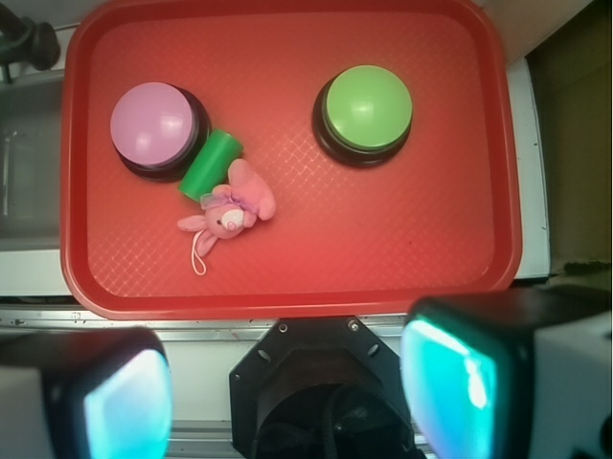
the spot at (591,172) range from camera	24.7 centimeters
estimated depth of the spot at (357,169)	28.6 centimeters
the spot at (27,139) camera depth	28.5 centimeters
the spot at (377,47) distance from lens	29.3 centimeters
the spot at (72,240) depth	26.5 centimeters
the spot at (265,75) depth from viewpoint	28.7 centimeters
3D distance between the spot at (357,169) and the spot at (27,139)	31.9 centimeters
